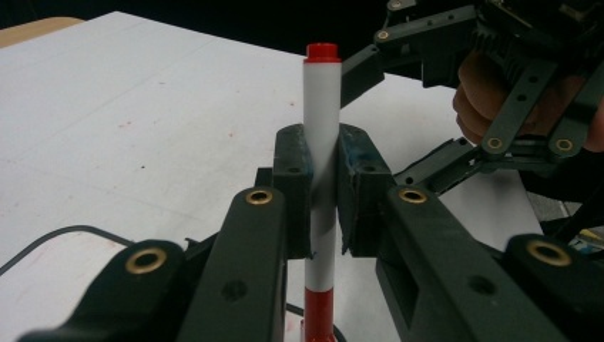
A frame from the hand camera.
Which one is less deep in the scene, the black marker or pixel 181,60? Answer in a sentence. I can't find the black marker in this picture.
Does the photo show a white marker? Write 1 for yes and 0 for no. 1
In three-dimensional space, how far apart are pixel 71,157 and pixel 382,101? Tell me briefly. 10.7 in
